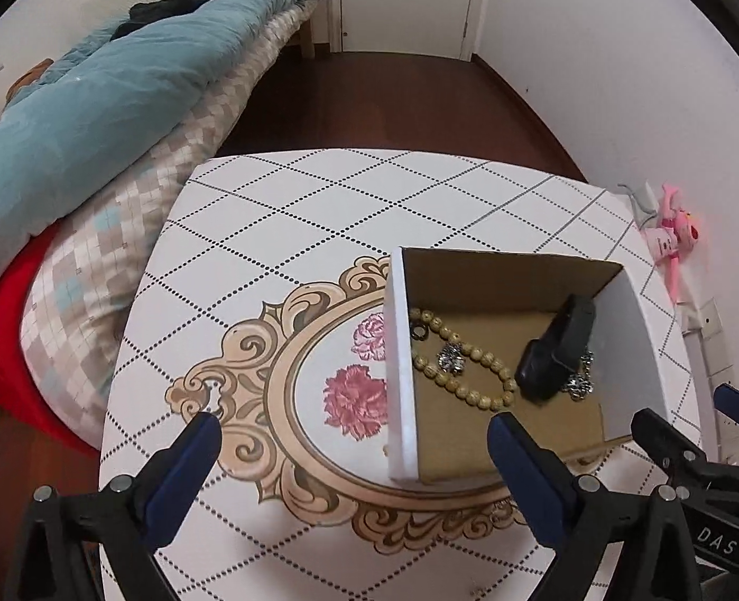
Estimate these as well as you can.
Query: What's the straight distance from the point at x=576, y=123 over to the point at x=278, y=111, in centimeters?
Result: A string stretched from the point at x=576, y=123 to the point at x=278, y=111 would measure 123.6cm.
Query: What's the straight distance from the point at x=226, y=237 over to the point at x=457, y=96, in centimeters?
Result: A string stretched from the point at x=226, y=237 to the point at x=457, y=96 would measure 158.8cm.
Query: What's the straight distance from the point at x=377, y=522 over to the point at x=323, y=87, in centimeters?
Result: A string stretched from the point at x=377, y=522 to the point at x=323, y=87 would measure 169.6cm.
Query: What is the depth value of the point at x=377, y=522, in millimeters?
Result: From the viewpoint of this photo, the point at x=377, y=522 is 165mm away.
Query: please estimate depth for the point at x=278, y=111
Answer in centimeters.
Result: The estimated depth of the point at x=278, y=111 from the camera is 120.5cm.
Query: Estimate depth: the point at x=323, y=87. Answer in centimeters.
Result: The estimated depth of the point at x=323, y=87 from the camera is 134.7cm.
